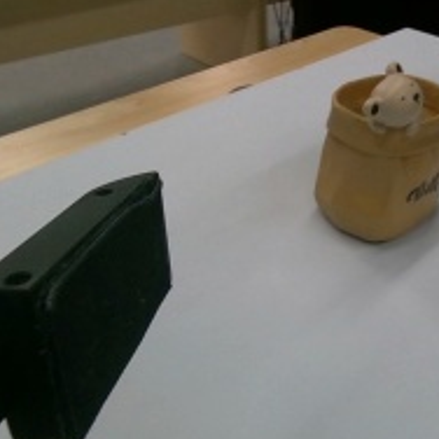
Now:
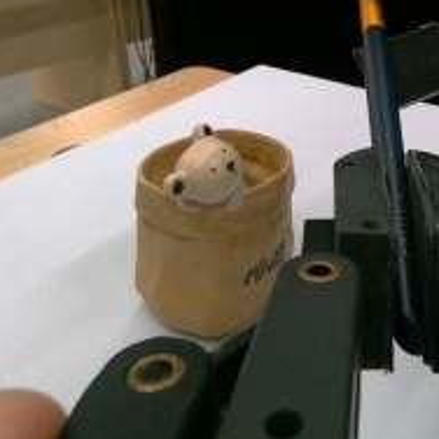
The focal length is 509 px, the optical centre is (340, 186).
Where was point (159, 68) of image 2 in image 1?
[296, 29]
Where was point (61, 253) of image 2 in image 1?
[250, 165]
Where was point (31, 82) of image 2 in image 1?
[179, 36]
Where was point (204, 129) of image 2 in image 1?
[396, 67]
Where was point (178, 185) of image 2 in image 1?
[375, 108]
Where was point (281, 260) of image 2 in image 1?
[435, 187]
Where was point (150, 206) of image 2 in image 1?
[342, 126]
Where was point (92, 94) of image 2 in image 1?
[231, 50]
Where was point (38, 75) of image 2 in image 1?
[186, 30]
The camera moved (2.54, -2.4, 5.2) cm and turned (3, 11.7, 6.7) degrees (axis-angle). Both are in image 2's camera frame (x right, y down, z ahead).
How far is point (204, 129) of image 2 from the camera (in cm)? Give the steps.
Same point in image 1: (396, 67)
Lens distortion: small
Without the rotation = (396, 67) rotated by (-3, -11.7, -6.7) degrees = (279, 95)
Disparity in x = 279 - 204 = 75 px
Pixels from centre = 279 - 340 = -61 px
Depth = (focal length * move right - pixels from centre * move ahead) / disparity = (509 * 2.54 - (-61) * 5.2) / 75 = (1292.86 - (-317.2)) / 75 = 1610.06 / 75 = 21.5 cm
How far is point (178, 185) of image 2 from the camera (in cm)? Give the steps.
Same point in image 1: (375, 108)
Lens distortion: small
Without the rotation = (375, 108) rotated by (-3, -11.7, -6.7) degrees = (263, 137)
Disparity in x = 263 - 178 = 85 px
Pixels from centre = 263 - 340 = -77 px
Depth = (focal length * move right - pixels from centre * move ahead) / disparity = (509 * 2.54 - (-77) * 5.2) / 85 = (1292.86 - (-400.4)) / 85 = 1693.26 / 85 = 19.9 cm
